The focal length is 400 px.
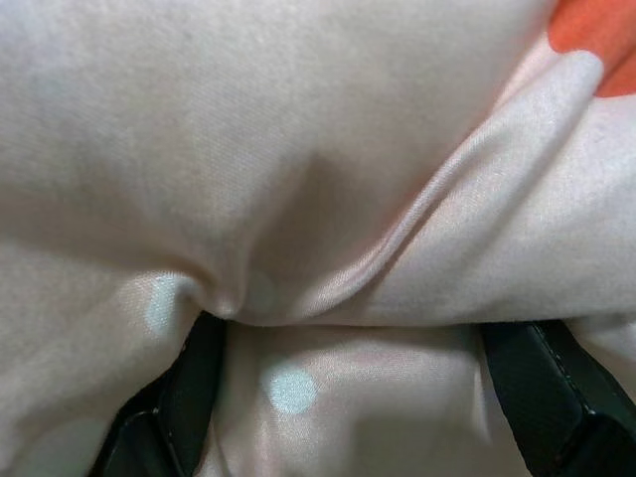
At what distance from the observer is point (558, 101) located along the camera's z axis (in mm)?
62

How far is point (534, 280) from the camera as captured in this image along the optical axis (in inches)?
2.65

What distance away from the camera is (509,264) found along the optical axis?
67mm

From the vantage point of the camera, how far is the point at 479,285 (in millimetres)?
69

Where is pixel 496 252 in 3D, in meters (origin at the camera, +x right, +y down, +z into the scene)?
(0.029, 0.003, 0.067)

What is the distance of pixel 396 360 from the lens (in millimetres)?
97

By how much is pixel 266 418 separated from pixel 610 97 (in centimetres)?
9.4

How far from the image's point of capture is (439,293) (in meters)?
0.070

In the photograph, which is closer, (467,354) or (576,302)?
(576,302)

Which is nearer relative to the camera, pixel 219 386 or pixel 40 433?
pixel 40 433

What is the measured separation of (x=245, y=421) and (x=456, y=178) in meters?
0.073

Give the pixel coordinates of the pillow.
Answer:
[327, 199]

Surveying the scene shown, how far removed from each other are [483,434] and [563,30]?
0.292 ft

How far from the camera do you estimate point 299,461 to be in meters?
0.096

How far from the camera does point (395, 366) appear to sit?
9.6cm

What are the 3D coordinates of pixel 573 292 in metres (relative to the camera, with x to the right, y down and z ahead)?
(0.043, 0.010, 0.068)

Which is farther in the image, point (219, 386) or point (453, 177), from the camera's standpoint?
point (219, 386)
